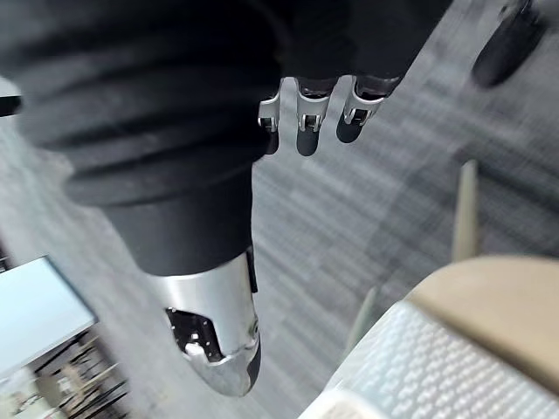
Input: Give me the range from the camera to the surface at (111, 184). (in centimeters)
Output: ~6.6 cm.
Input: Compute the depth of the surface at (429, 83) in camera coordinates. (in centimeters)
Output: ~56.9 cm.
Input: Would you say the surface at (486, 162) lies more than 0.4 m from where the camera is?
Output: Yep.
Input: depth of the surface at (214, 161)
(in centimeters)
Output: ~7.3 cm.
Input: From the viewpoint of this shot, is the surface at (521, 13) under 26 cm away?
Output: Nope.
